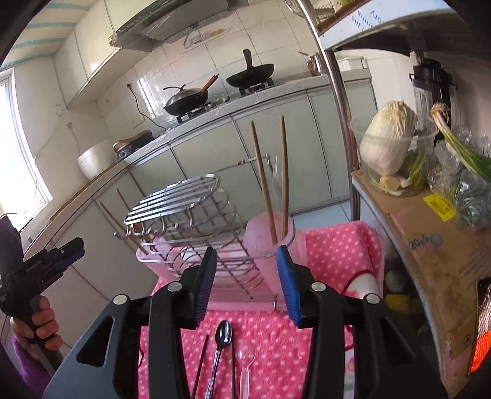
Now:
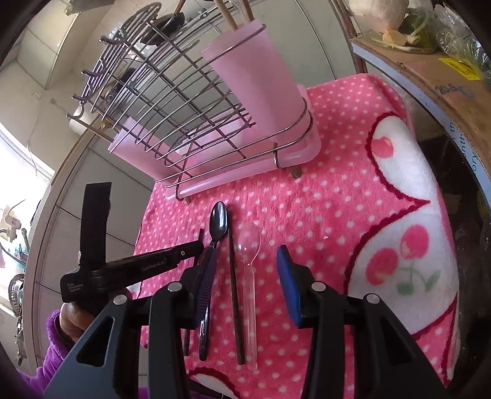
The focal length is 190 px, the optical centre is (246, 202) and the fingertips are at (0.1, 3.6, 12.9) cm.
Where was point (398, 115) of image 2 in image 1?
[371, 271]
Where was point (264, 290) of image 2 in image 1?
[256, 384]
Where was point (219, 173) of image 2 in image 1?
[229, 302]
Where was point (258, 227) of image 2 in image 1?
[254, 344]
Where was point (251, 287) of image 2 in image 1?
[246, 381]
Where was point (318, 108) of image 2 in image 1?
[311, 257]
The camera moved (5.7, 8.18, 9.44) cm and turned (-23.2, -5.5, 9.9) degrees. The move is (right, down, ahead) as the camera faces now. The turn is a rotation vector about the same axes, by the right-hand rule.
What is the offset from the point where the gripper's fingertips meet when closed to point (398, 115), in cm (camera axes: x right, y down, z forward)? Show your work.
In image 1: (371, 271)
Lens distortion: too large to triangulate
Depth ≈ 15.9 cm
Right of the camera ≈ 18.9 cm
Down from the camera ≈ -10.9 cm
From the fingertips = (right, down, depth) - fingertips = (18.9, -10.9, 15.9) - (0.1, 3.6, 12.9) = (18.8, -14.5, 3.0) cm
Between the fingers? no
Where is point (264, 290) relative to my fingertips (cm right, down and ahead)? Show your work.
In image 1: (256, 384)
Lens distortion: too large to triangulate
Depth ≈ 17.7 cm
Right of the camera ≈ 1.9 cm
Down from the camera ≈ 9.0 cm
From the fingertips = (right, down, depth) - fingertips = (1.9, 9.0, 17.7) - (0.1, 3.6, 12.9) = (1.8, 5.4, 4.8) cm
Between the fingers? no
